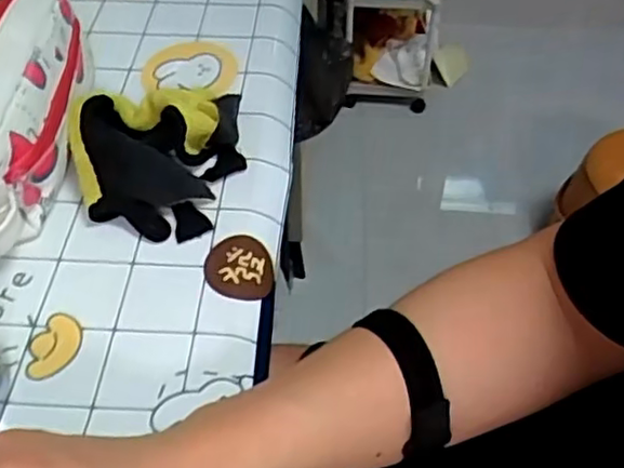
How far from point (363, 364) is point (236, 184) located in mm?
185

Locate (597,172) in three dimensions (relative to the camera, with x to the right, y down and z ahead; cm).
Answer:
(53.1, -11.5, 127.5)

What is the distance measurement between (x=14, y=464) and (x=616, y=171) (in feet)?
3.978

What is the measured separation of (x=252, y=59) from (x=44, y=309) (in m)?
0.273

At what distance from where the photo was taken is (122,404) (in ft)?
1.313

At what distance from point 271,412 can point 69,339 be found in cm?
14.8

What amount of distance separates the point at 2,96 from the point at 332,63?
1.585 feet

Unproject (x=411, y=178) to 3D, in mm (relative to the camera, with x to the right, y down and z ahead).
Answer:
(260, -145, 1799)

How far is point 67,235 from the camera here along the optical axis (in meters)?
0.470

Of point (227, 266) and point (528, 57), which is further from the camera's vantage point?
point (528, 57)

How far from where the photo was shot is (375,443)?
37.1 cm

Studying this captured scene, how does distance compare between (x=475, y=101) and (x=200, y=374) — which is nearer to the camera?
(x=200, y=374)

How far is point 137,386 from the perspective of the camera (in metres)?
0.406

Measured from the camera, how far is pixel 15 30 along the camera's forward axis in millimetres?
464

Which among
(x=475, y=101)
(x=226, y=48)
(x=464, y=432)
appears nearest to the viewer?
(x=464, y=432)

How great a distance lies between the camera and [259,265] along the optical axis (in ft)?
1.515

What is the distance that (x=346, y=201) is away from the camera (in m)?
1.763

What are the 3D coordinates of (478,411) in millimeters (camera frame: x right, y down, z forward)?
(96, 102, 406)

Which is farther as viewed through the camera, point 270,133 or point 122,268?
point 270,133

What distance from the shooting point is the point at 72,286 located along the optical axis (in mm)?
446

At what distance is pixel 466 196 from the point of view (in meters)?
1.832

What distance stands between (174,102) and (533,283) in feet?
0.892

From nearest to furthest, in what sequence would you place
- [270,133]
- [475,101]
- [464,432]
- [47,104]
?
[464,432]
[47,104]
[270,133]
[475,101]
